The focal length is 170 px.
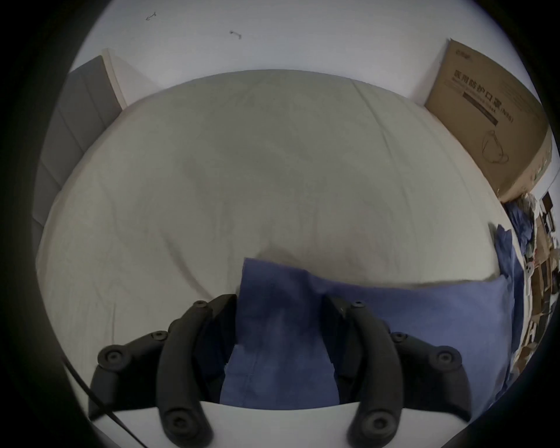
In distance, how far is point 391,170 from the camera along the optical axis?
16.6cm

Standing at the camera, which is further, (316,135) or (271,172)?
(316,135)

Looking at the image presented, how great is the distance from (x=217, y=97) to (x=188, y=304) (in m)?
0.346

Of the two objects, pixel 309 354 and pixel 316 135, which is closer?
pixel 309 354

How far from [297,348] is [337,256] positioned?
2.98 inches

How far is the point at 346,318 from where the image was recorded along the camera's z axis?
7.8 cm

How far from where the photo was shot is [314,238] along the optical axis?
12.3 centimetres

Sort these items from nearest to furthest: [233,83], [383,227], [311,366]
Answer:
1. [311,366]
2. [383,227]
3. [233,83]

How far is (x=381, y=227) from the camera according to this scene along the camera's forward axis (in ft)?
0.424

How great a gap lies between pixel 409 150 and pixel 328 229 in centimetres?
22.5

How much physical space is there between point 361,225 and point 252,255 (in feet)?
0.302

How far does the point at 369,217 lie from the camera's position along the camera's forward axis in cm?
13.4

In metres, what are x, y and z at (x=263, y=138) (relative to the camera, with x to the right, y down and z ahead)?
(-0.020, -0.100, 0.176)

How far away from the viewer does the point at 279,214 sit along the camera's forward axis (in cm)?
13.1

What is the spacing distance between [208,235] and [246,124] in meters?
0.158

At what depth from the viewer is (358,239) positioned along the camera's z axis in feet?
0.405

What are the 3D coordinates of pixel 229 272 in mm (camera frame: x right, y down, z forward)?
(-35, 33, 108)

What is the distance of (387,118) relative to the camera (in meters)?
0.247

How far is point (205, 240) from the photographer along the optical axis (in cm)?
11.8

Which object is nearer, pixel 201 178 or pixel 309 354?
pixel 309 354

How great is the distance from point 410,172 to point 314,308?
208mm

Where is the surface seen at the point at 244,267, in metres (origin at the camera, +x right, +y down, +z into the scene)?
(-0.025, 0.030, 0.111)

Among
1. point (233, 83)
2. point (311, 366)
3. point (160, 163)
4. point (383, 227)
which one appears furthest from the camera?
point (233, 83)
